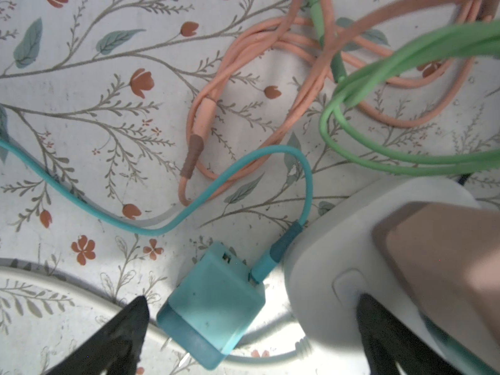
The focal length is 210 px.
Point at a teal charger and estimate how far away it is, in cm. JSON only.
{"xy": [208, 311], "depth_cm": 10.6}
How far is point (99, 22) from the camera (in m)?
0.130
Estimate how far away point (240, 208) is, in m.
0.130
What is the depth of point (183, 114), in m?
0.129
